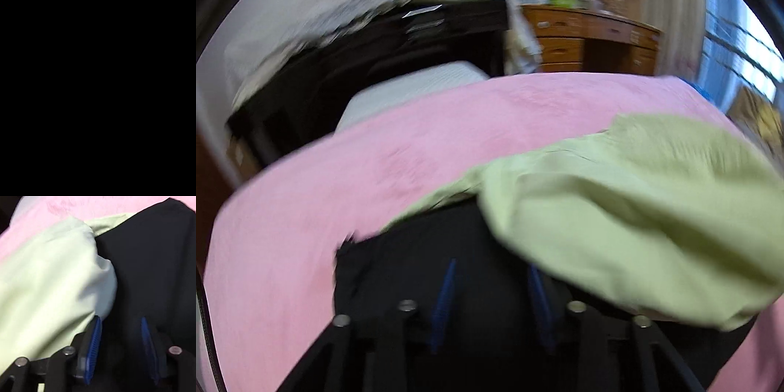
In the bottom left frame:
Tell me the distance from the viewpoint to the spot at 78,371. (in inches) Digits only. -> 2.9
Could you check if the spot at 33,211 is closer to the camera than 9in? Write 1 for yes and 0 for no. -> 0
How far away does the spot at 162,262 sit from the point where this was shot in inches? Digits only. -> 6.7
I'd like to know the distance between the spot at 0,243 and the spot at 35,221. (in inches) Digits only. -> 9.4
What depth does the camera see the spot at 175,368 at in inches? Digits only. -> 2.7
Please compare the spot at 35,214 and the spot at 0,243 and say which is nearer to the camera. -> spot at 35,214
